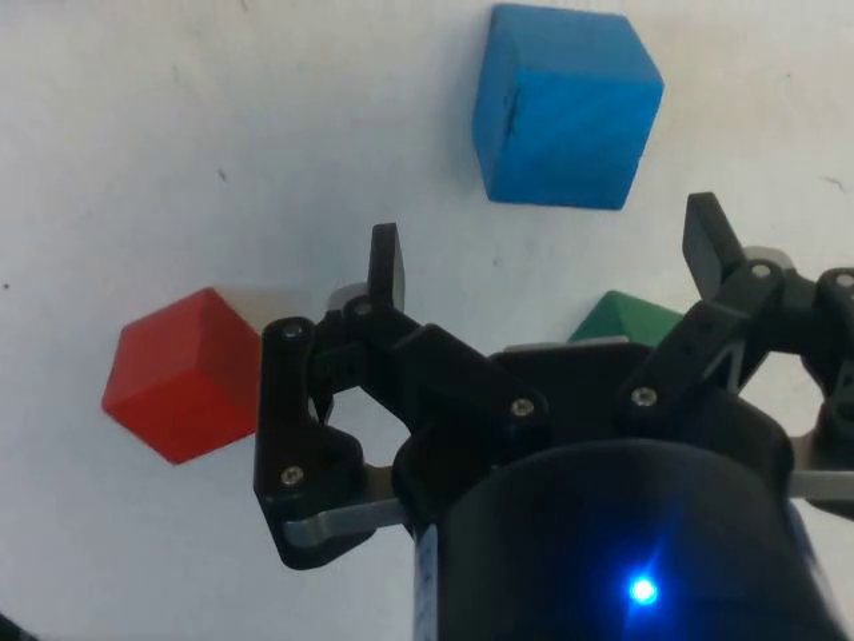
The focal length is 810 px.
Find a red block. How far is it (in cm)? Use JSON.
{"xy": [184, 374], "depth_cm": 32.8}
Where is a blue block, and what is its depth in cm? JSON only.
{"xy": [567, 107], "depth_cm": 25.5}
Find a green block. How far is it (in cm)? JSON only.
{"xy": [629, 321], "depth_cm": 36.6}
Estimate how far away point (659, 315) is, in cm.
38.2
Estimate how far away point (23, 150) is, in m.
0.309
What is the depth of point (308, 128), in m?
0.310
